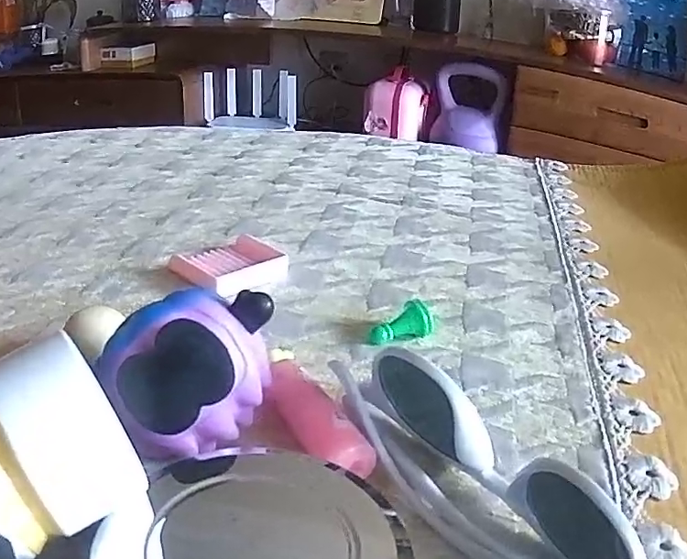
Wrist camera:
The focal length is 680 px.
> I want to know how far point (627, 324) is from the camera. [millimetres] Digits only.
314
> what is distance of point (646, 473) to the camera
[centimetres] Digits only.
21.5
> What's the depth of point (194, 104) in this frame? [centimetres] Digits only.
180.5
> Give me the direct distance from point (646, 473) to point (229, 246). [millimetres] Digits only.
227
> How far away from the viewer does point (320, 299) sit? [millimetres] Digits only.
308
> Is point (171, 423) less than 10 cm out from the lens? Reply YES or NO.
NO.
